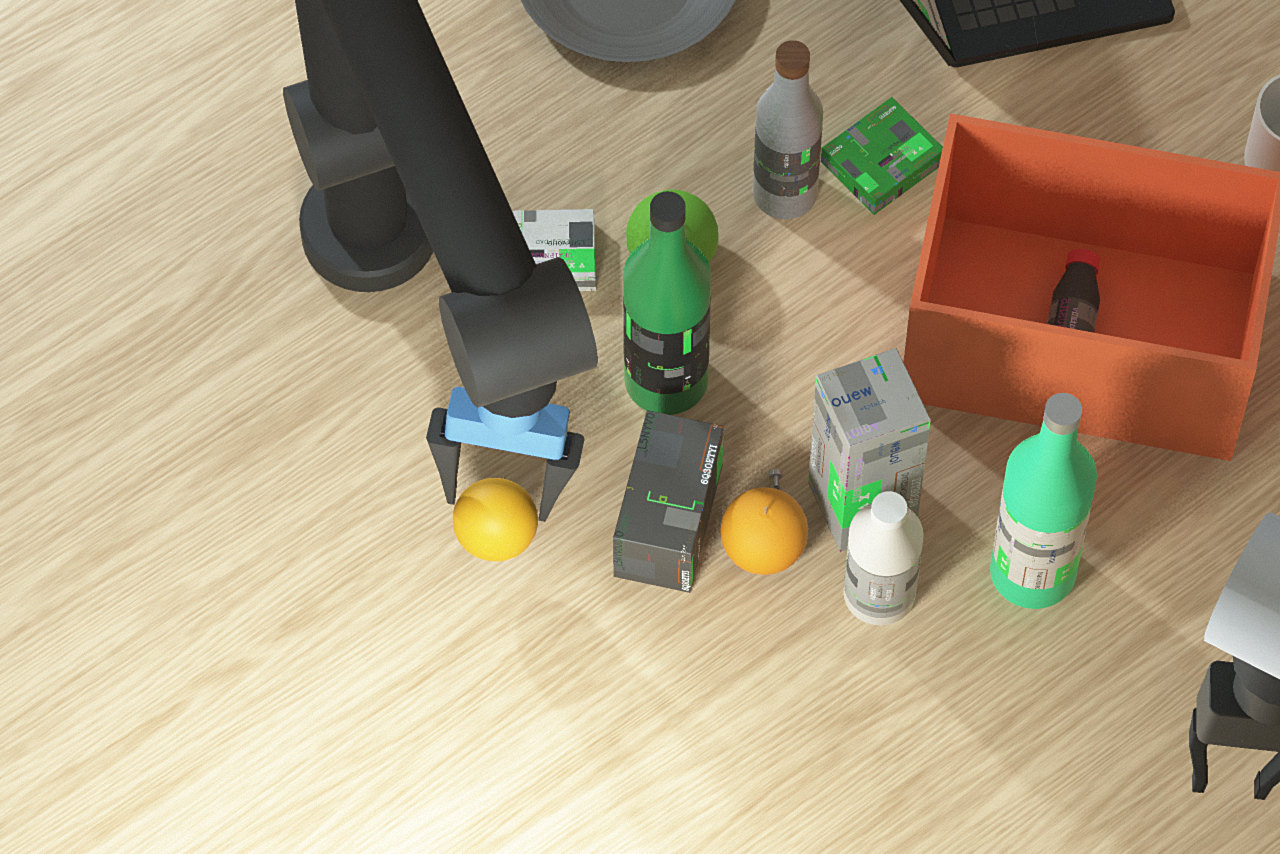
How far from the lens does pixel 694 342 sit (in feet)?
11.867

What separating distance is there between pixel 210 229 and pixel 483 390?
0.570 m

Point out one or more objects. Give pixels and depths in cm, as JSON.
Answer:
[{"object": "box", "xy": [866, 439], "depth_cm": 348.0}]

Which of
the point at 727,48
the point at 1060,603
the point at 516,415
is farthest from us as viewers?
the point at 727,48

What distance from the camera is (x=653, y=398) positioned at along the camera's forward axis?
3695mm

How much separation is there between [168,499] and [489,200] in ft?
1.691

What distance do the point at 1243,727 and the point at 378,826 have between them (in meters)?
0.832

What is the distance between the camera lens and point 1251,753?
140.38 inches

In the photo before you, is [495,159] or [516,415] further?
[495,159]

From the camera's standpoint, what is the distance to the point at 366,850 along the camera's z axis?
3526 millimetres

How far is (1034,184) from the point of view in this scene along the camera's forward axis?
12.225 feet

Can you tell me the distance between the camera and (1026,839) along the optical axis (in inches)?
138.95

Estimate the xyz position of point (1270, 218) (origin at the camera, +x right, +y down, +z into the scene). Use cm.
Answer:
(55.3, -18.3, 364.6)

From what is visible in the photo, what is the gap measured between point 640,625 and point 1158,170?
607mm

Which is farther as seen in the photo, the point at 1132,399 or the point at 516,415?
the point at 1132,399

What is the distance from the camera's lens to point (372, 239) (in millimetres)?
3743

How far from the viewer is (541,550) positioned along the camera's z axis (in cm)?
365.7

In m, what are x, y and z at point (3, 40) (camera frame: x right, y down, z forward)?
(-0.598, -0.363, 3.905)
